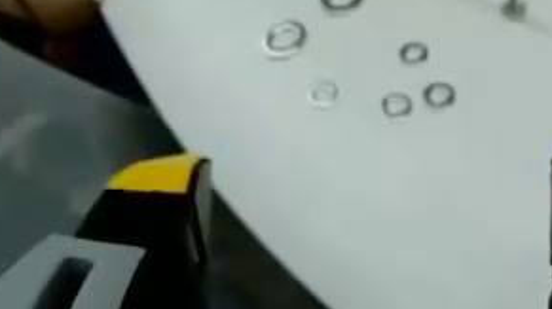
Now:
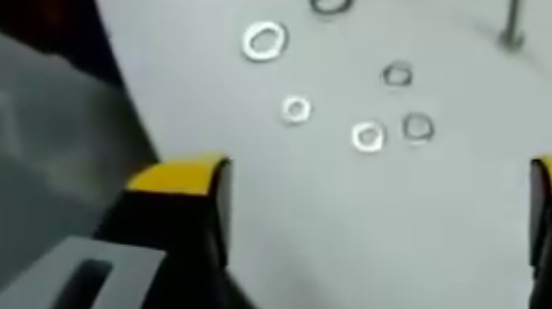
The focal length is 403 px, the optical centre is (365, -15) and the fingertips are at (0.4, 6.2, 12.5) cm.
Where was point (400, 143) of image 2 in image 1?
[424, 109]
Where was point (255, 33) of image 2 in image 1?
[273, 32]
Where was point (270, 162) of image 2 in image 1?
[301, 141]
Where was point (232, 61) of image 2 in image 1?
[254, 59]
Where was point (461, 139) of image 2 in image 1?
[479, 103]
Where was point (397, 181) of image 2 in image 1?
[424, 143]
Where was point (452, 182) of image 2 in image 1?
[477, 139]
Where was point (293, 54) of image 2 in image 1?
[311, 46]
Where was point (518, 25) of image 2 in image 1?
out of view
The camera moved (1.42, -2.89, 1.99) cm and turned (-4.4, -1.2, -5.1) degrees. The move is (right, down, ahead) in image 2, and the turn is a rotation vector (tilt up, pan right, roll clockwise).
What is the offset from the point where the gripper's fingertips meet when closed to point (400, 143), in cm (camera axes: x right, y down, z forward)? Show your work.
Match in image 1: (424, 109)
Lens distortion: small
Corrected for the turn = (424, 109) rotated by (4.4, 1.2, 5.1) degrees = (422, 81)
Disparity in y = 81 - 143 = -62 px
Pixels from centre = 81 - (-15) = 96 px
Depth = (focal length · move down - pixels from centre · move ahead) / disparity = (403 · (-2.89) - 96 · 1.99) / (-62) = (-1164.67 - 191.04) / (-62) = -1355.71 / (-62) = 21.9 cm
Right of the camera ≈ 2.0 cm
Down from the camera ≈ 9.1 cm
From the fingertips = (right, down, depth) - fingertips = (2.0, 9.1, 21.9) - (0.4, 6.2, 12.5) = (1.6, 2.9, 9.4) cm
Would closing now pinch that exact spot? no
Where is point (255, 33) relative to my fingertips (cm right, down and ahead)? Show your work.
Match in image 1: (273, 32)
Lens distortion: small
Corrected for the turn = (273, 32) rotated by (4.4, 1.2, 5.1) degrees = (280, -7)
Disparity in y = -7 - 33 = -40 px
Pixels from centre = -7 - (-15) = 8 px
Depth = (focal length · move down - pixels from centre · move ahead) / disparity = (403 · (-2.89) - 8 · 1.99) / (-40) = (-1164.67 - 15.92) / (-40) = -1180.59 / (-40) = 29.5 cm
Right of the camera ≈ -8.3 cm
Down from the camera ≈ 3.6 cm
From the fingertips = (right, down, depth) - fingertips = (-8.3, 3.6, 29.5) - (0.4, 6.2, 12.5) = (-8.7, -2.6, 17.0) cm
Would closing now pinch that exact spot? no
